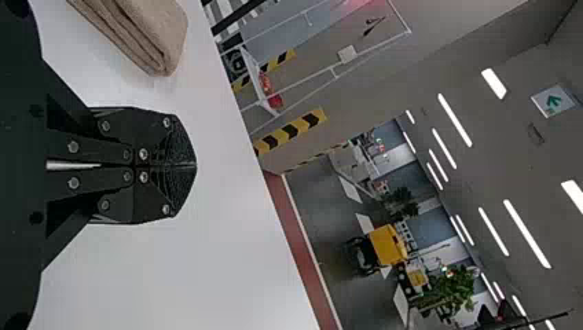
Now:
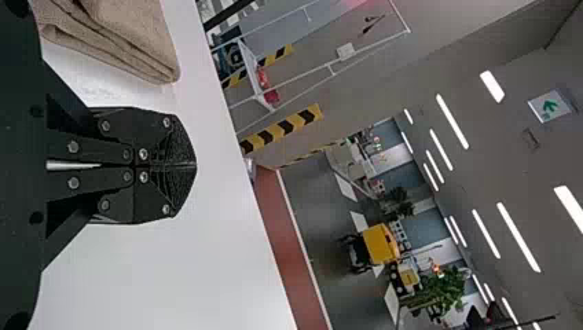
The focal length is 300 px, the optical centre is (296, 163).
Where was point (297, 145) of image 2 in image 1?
[302, 148]
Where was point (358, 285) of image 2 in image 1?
[366, 287]
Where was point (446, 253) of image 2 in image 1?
[453, 252]
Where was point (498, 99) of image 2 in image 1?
[500, 96]
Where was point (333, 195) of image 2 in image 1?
[338, 198]
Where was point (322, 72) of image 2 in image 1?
[325, 75]
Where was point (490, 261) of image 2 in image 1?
[498, 259]
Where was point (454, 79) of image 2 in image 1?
[456, 77]
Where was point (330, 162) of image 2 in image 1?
[334, 165]
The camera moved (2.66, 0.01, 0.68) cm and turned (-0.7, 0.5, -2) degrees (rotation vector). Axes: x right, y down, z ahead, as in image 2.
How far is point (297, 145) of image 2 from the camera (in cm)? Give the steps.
In image 1: (302, 148)
Lens distortion: small
Corrected for the turn = (302, 148) rotated by (0.7, -0.5, 2) degrees = (300, 144)
Shift in x = 300 − 297 = 3 px, too small to triangulate
Depth ≈ 279.5 cm
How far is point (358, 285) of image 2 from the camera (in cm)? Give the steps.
In image 1: (366, 287)
Lens distortion: small
Corrected for the turn = (366, 287) rotated by (0.7, -0.5, 2) degrees = (359, 285)
Shift in x = 359 − 358 = 1 px, too small to triangulate
Depth ≈ 456.3 cm
